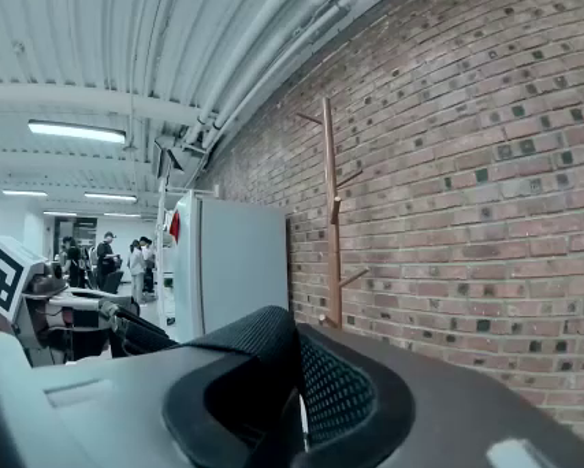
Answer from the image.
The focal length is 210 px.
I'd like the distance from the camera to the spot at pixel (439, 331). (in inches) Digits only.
22.3

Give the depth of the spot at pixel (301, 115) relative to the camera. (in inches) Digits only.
23.6

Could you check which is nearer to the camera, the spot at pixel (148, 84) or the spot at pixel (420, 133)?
spot at pixel (420, 133)

